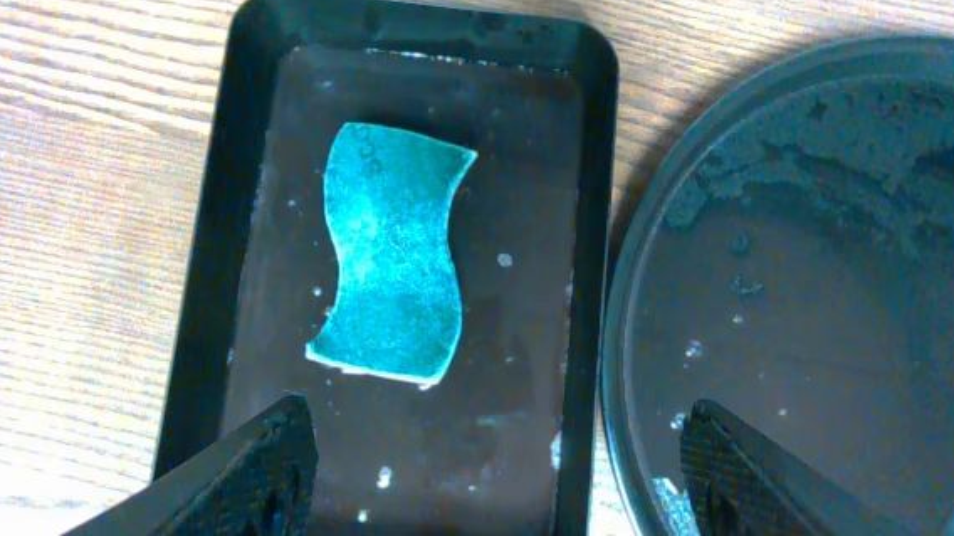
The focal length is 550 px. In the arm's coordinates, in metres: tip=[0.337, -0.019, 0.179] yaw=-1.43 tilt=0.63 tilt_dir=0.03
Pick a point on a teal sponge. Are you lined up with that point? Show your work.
Teal sponge: pixel (388, 335)
Where the gripper would land if it went straight down: (469, 360)
Error right in the picture ≈ -0.038 m
Error up in the picture ≈ 0.012 m
Picture right, in the arm's axes = (cos(yaw), sin(yaw)) = (cos(-1.43), sin(-1.43)) = (0.140, -0.990)
Picture up, in the arm's axes = (-sin(yaw), cos(yaw)) = (0.990, 0.140)
Move = error right × picture right + error up × picture up = -0.038 × (0.140, -0.990) + 0.012 × (0.990, 0.140) = (0.007, 0.039) m
New position = tip + move = (0.337, -0.019) + (0.007, 0.039) = (0.344, 0.020) m
Length of the move = √(0.007² + 0.039²) = 0.040 m
Lined up (within 0.02 m)? 0.040 ≥ 0.02, so no
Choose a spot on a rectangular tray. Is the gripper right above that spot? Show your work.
Rectangular tray: pixel (492, 81)
Where the gripper would land if it went straight down: (469, 360)
Error right in the picture ≈ 0.011 m
Error up in the picture ≈ 0.150 m
Picture right, in the arm's axes = (cos(yaw), sin(yaw)) = (cos(-1.43), sin(-1.43)) = (0.140, -0.990)
Picture up, in the arm's axes = (-sin(yaw), cos(yaw)) = (0.990, 0.140)
Move = error right × picture right + error up × picture up = 0.011 × (0.140, -0.990) + 0.150 × (0.990, 0.140) = (0.150, 0.010) m
New position = tip + move = (0.337, -0.019) + (0.150, 0.010) = (0.487, -0.009) m
Length of the move = √(0.150² + 0.010²) = 0.150 m
Lined up (within 0.02 m)? 0.150 ≥ 0.02, so no
